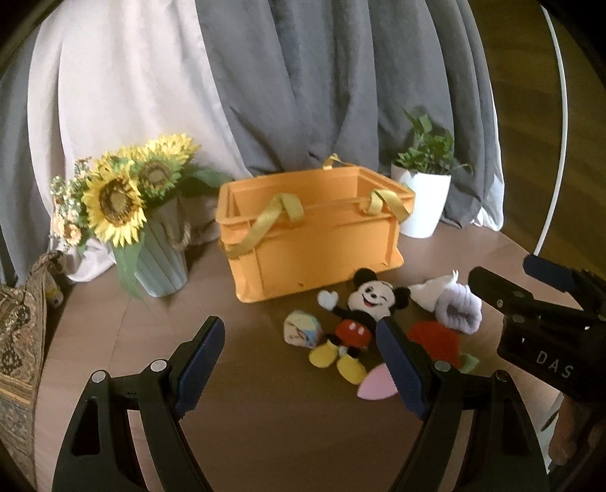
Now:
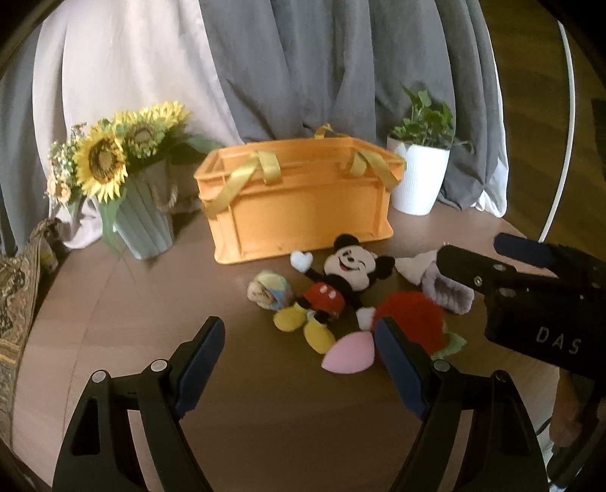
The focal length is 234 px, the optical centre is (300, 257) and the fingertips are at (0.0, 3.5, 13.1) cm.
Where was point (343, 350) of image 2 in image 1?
[374, 380]
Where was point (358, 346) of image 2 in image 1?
[388, 376]
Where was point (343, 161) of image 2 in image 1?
[361, 201]
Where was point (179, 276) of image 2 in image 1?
[201, 315]
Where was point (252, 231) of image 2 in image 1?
[275, 270]
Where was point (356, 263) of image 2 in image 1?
[379, 299]
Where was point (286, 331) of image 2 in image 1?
[321, 367]
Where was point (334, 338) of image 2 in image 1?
[365, 370]
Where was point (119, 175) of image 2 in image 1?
[136, 218]
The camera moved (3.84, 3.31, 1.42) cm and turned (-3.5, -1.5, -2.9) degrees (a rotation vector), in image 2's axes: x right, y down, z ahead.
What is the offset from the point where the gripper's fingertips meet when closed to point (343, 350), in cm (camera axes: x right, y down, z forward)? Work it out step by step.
Same point in image 1: (374, 380)
Lens distortion: too large to triangulate
Depth by eye ~ 19.6 cm
Right of the camera ~ 3.9 cm
Down from the camera ~ 8.5 cm
From the fingertips = (right, down, depth) - fingertips = (3.9, 8.5, 19.6) - (0.0, 3.5, 13.1) = (3.9, 5.0, 6.5) cm
Between the fingers? no
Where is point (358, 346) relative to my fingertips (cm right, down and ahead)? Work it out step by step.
Same point in image 1: (388, 376)
Lens distortion: too large to triangulate
Depth by eye ~ 19.4 cm
Right of the camera ~ 5.2 cm
Down from the camera ~ 8.1 cm
From the fingertips = (right, down, depth) - fingertips = (5.2, 8.1, 19.4) - (0.0, 3.5, 13.1) = (5.2, 4.6, 6.3) cm
Between the fingers? no
